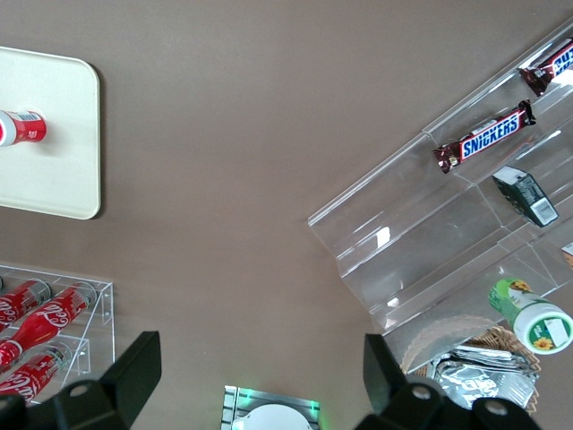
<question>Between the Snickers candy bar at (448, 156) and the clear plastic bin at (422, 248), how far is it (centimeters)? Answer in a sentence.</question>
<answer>Going straight from the clear plastic bin at (422, 248) to the Snickers candy bar at (448, 156) covers 17.3 centimetres.</answer>
